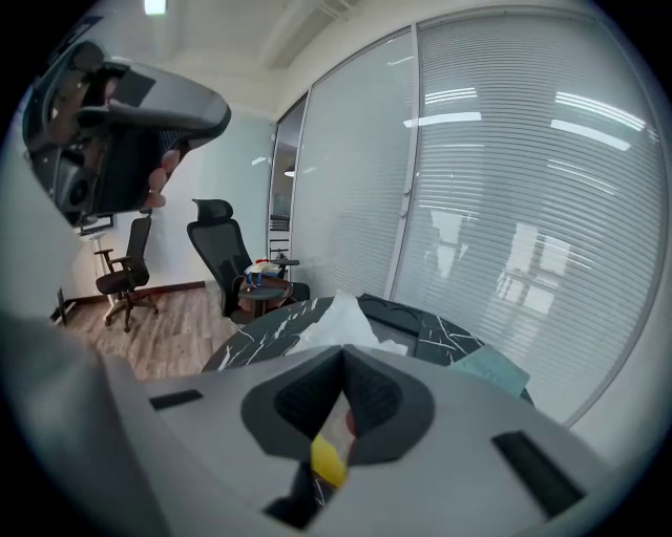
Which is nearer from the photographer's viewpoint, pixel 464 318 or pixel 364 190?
pixel 464 318

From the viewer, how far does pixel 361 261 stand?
0.851 m

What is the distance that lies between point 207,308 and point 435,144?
2.122m

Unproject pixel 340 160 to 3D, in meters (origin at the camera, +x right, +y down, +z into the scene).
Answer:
(0.008, -0.640, 0.859)

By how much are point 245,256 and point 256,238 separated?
105.8 centimetres

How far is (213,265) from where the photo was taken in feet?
2.457

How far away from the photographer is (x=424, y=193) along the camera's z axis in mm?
555

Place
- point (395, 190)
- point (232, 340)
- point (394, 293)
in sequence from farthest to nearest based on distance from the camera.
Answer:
point (394, 293)
point (395, 190)
point (232, 340)

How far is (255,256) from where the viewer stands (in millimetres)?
2021

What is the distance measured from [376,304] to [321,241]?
0.735m

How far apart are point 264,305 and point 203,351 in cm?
71.8

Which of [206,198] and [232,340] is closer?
[232,340]

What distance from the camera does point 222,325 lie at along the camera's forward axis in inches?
45.88

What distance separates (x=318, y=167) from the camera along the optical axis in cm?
101.8

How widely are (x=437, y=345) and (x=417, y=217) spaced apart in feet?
1.572

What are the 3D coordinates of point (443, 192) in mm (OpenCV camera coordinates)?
(391, -277, 500)

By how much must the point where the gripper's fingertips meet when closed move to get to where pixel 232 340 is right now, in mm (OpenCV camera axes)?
(-253, 128, 215)

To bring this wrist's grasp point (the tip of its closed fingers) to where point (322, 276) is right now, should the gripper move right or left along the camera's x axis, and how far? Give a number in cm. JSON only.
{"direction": "left", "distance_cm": 11.1}

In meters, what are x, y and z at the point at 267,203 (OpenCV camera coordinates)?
(-0.958, -0.828, 1.918)

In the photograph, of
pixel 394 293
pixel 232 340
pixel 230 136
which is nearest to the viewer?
pixel 232 340

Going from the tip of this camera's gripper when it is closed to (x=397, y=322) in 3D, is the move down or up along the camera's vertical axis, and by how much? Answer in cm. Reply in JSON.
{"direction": "down", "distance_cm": 8.9}

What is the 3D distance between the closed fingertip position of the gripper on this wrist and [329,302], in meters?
0.479

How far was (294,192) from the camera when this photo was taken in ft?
4.234

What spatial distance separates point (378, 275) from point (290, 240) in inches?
38.41

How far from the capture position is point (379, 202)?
2.358 feet

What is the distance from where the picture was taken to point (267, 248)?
2094 millimetres

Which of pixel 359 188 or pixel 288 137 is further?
pixel 288 137
